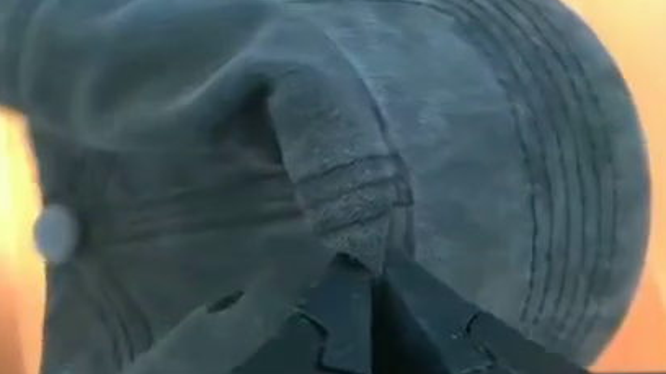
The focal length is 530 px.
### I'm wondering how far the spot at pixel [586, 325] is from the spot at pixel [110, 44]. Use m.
0.128

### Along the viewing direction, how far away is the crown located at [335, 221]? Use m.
0.098

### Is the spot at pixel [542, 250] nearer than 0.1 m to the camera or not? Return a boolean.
false

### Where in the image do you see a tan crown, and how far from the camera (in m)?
can't see any tan crown

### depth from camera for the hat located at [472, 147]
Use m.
0.119

